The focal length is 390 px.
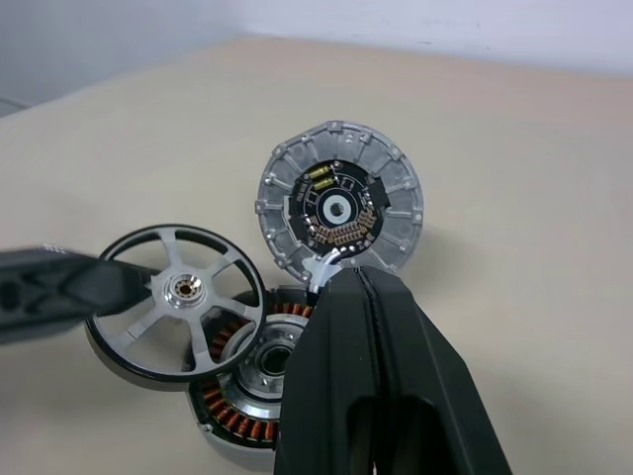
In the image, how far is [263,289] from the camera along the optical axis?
213mm

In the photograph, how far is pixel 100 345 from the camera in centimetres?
16.2

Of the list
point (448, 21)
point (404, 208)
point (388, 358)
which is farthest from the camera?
point (448, 21)

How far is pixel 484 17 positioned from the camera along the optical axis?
0.563 m

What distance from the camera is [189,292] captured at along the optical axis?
0.662 ft

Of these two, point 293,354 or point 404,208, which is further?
point 404,208

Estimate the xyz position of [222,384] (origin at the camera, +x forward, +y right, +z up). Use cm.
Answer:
(18.6, -4.4, -7.0)

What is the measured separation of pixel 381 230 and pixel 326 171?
0.139 feet

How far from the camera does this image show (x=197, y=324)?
195mm

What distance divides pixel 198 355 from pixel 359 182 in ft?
0.387

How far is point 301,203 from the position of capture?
218 mm

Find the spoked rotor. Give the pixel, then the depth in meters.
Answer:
(172, 306), 0.195 meters

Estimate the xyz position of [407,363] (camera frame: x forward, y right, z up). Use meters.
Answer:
(0.062, 0.015, -0.020)

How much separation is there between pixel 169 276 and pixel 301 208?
0.079m

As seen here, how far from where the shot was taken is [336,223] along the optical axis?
0.214m

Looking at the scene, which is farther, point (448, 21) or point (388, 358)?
point (448, 21)

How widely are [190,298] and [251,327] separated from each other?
0.035 meters

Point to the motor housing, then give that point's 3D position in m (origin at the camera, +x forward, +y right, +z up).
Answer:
(242, 391), at (0.183, -0.033, -0.073)

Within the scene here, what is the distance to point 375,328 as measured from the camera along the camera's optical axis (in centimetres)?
7.0

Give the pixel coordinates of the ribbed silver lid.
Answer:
(341,209)
